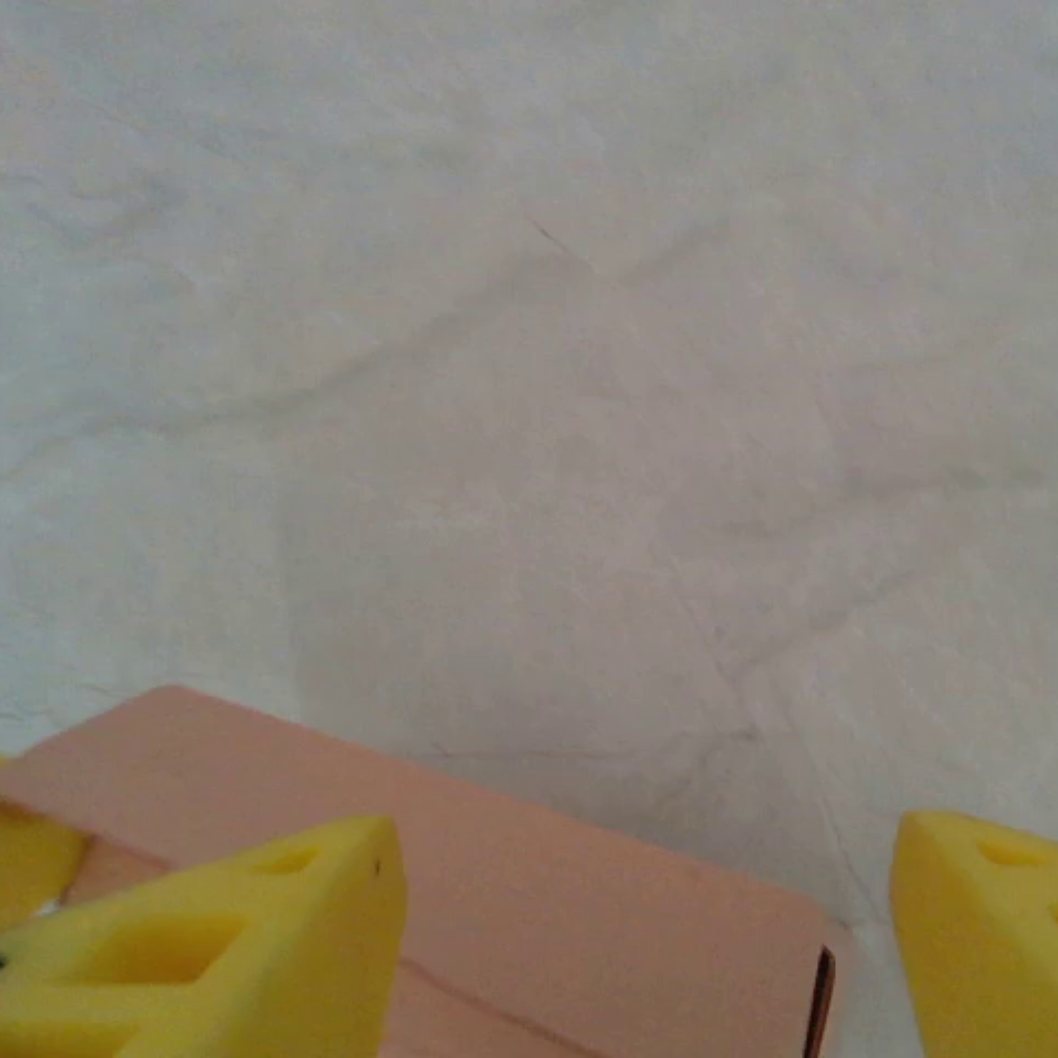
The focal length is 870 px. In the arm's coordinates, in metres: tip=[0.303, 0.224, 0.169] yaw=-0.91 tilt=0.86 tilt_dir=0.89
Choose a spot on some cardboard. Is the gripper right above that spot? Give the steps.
Cardboard: at (560, 935)
Where the gripper would land: (790, 863)
Offset right in the image ≈ -0.026 m
Offset up in the image ≈ -0.010 m
Image right, in the arm's axes = (cos(yaw), sin(yaw)) = (cos(-0.91), sin(-0.91)) = (0.614, -0.790)
Image up, in the arm's axes = (-sin(yaw), cos(yaw)) = (0.790, 0.614)
Move = offset right × image right + offset up × image up = -0.026 × (0.614, -0.790) + (-0.010) × (0.790, 0.614) = (-0.024, 0.014) m
New position = tip + move = (0.303, 0.224) + (-0.024, 0.014) = (0.279, 0.238) m
Distance to move = √((-0.024)² + 0.014²) = 0.028 m
Lined up (within 0.02 m)? 0.028 ≥ 0.02, so no
